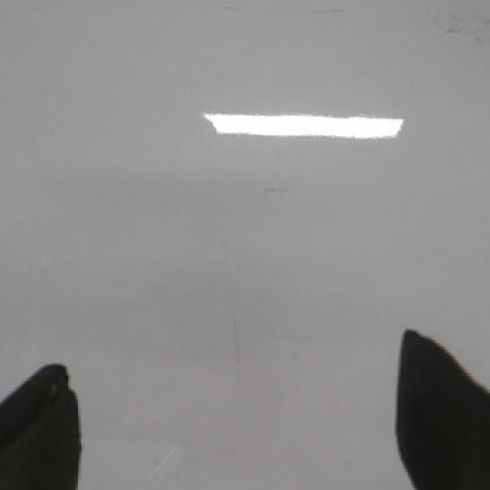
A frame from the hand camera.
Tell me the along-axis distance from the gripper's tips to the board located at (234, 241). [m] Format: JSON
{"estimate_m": 0.224}
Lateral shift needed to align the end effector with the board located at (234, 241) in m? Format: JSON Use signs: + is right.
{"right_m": -0.002}
